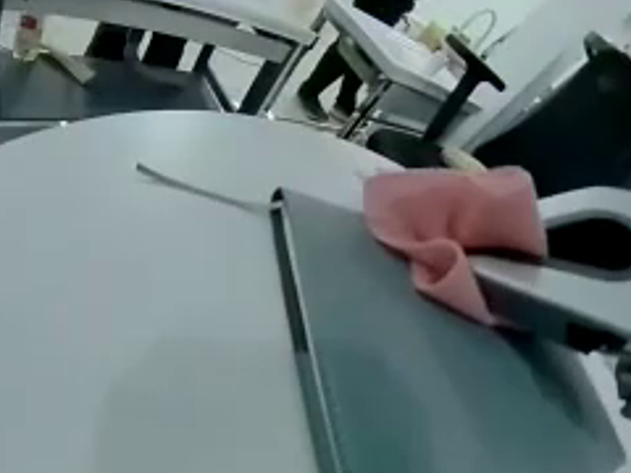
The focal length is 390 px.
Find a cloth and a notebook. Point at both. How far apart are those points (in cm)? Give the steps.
Cloth: pixel (448, 235), depth ≈ 18.6 cm
Notebook: pixel (443, 379), depth ≈ 15.2 cm
Gap across the image ≈ 6.3 cm
Depth gap = 18.6 - 15.2 = 3.4 cm
Distance = sqrt(gap across the image^2 + depth gap^2) = sqrt(6.3^2 + 3.4^2) = 7.2 cm
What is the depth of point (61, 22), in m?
1.389
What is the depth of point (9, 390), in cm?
7.6
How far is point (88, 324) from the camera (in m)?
0.096
